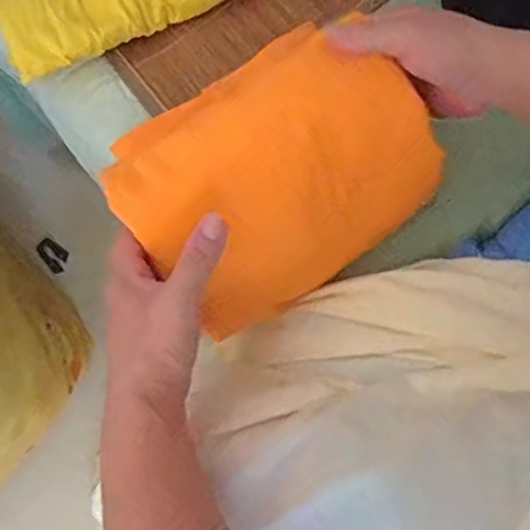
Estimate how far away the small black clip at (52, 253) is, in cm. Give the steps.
Opposite edges: (37, 244), (65, 270)
Physical size ≈ 5.5 cm
Size in the image = √((65 − 37)² + (270 − 244)²) = 38 px
Focal length ≈ 630 px
Depth = focal length × physical size / size in the image = 630 × 5.5 / 38 = 91.2 cm
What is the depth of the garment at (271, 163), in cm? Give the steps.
Opposite edges: (148, 257), (416, 88)
Physical size ≈ 21.2 cm
Size in the image = √((416 − 148)² + (257 − 88)²) = 317 px
Depth = focal length × physical size / size in the image = 630 × 21.2 / 317 = 42.1 cm
